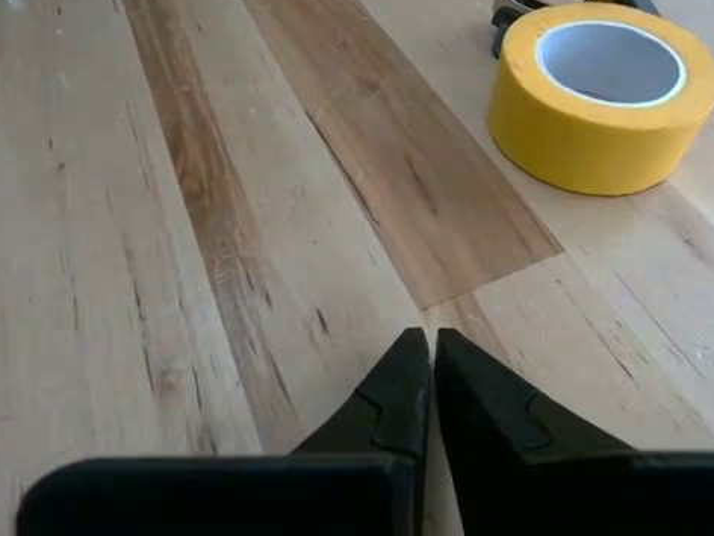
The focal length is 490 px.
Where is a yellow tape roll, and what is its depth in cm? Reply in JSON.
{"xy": [610, 76], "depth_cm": 15.2}
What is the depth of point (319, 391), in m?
0.109
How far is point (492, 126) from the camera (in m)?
0.155
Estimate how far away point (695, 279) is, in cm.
12.7
